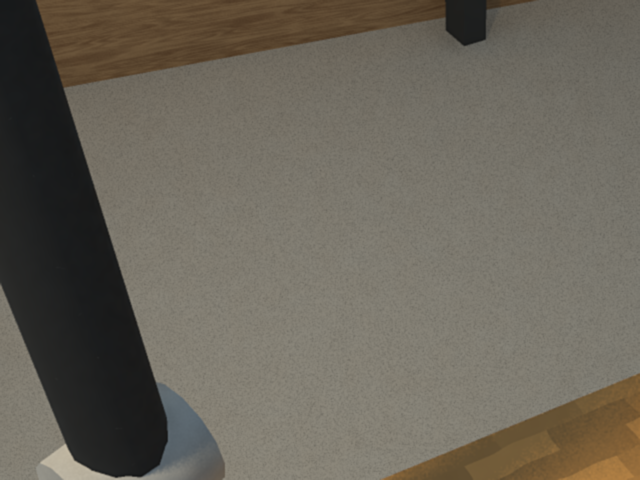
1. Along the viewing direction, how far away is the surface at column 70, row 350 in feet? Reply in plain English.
Measured from the camera, the surface at column 70, row 350 is 1.4 ft away.
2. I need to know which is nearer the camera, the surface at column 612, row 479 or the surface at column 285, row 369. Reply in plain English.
In this photo, of the surface at column 612, row 479 and the surface at column 285, row 369, the one closer to the camera is the surface at column 612, row 479.
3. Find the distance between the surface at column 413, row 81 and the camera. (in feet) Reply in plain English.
From the lens, the surface at column 413, row 81 is about 9.0 ft away.
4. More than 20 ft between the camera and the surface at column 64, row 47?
No.
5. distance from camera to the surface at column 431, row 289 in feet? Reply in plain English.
As far as I can tell, the surface at column 431, row 289 is 7.0 ft from the camera.
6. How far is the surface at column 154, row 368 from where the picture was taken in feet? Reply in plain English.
In camera coordinates, the surface at column 154, row 368 has a depth of 6.7 ft.
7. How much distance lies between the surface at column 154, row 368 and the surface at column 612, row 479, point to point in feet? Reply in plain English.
The estimated distance from the surface at column 612, row 479 to the surface at column 154, row 368 is 4.7 ft.
